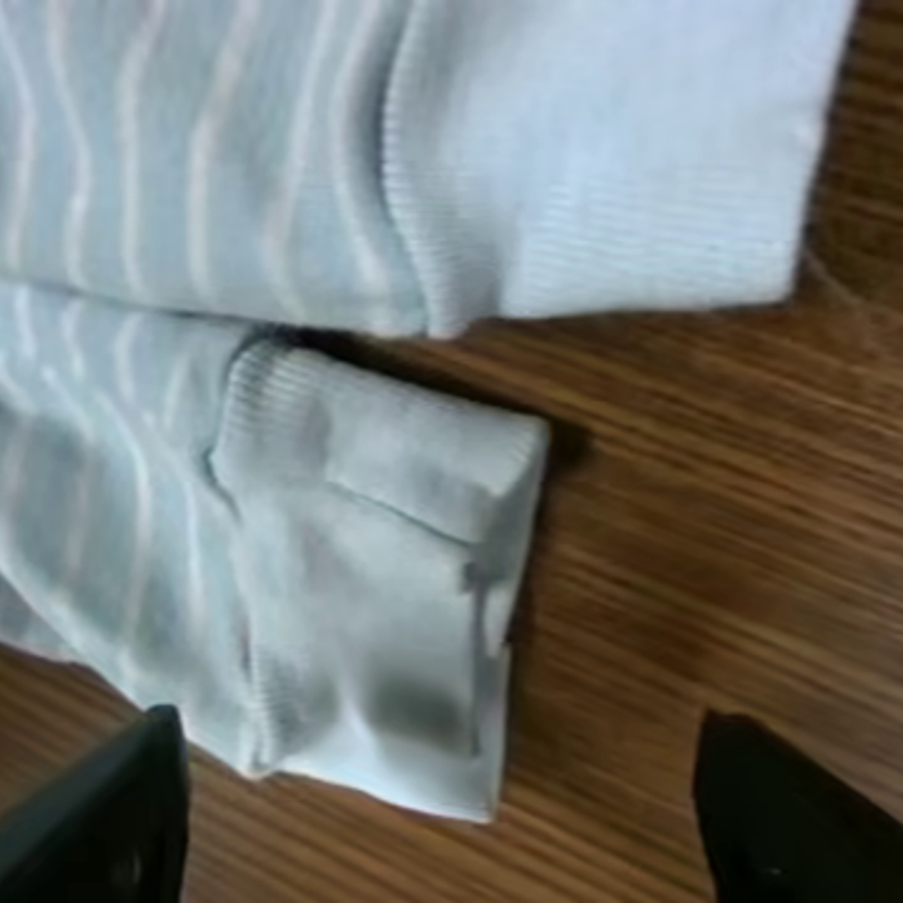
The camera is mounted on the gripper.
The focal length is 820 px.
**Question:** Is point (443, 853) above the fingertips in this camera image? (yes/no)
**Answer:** No.

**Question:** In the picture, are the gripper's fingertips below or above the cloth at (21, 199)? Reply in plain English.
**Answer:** In the picture, the gripper's fingertips are below the cloth at (21, 199).

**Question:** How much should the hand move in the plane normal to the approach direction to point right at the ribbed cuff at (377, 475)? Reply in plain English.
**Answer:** The sideways and vertical offset from the gripper's axis to the ribbed cuff at (377, 475) is 0.010 metres left and 0.029 metres up.

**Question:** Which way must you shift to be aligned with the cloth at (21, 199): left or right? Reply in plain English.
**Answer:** Relative to the gripper, the cloth at (21, 199) is on the left.

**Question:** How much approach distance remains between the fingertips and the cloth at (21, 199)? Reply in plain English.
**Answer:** The remaining forward travel before the fingers are even with the cloth at (21, 199) is 0.022 metres.

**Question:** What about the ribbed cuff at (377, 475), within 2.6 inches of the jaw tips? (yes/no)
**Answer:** Yes.

